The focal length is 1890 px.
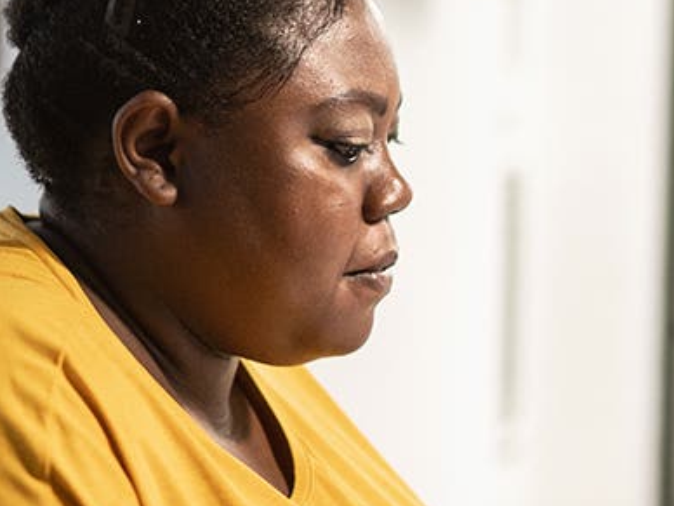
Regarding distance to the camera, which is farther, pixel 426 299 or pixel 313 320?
pixel 426 299

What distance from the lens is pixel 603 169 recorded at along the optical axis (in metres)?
4.53

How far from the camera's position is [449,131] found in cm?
332

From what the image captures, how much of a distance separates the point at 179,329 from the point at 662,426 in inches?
150

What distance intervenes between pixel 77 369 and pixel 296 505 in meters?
0.21

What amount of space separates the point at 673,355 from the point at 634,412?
0.24 metres

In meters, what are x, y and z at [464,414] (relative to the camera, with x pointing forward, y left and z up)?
(3.49, -0.24, -0.30)

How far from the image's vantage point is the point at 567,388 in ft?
14.8

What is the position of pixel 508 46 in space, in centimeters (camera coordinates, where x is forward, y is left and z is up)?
(382, -34, 41)

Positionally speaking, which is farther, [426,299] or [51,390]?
[426,299]

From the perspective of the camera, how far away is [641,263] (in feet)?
15.1

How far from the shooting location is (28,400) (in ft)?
3.04

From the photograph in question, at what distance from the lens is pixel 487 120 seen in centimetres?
364

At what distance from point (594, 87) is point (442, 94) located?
1343mm

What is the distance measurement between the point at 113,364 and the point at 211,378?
0.59ft

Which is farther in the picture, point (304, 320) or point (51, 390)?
point (304, 320)

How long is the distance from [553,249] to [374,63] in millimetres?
3387

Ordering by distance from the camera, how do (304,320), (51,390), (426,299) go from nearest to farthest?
1. (51,390)
2. (304,320)
3. (426,299)

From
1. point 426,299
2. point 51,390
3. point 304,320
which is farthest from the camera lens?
point 426,299

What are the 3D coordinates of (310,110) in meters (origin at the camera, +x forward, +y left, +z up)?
(1.11, 0.01, 0.08)

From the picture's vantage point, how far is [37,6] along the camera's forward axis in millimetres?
1162

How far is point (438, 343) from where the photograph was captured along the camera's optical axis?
3.25 metres

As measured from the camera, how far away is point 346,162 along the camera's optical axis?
1.13 m
